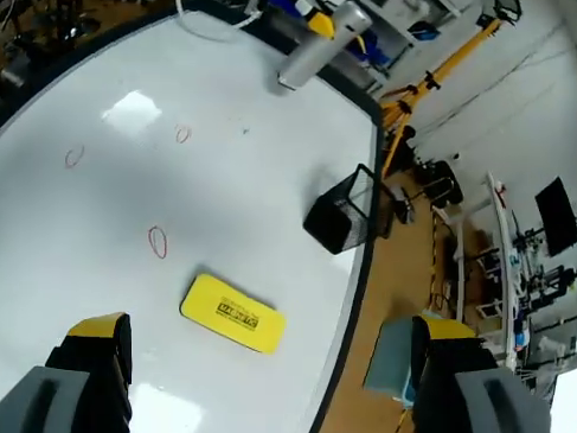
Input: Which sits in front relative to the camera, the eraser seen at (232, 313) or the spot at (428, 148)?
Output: That would be the eraser seen at (232, 313).
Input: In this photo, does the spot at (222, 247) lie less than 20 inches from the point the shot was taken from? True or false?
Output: true
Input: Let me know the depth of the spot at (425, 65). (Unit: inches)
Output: Maybe 67.4 inches.
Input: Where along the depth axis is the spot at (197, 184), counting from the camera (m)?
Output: I'd say 0.296 meters.
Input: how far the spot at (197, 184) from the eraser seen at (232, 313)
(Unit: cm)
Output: About 16.3 centimeters apart.
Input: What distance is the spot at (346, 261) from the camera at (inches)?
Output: Looks like 14.7 inches.
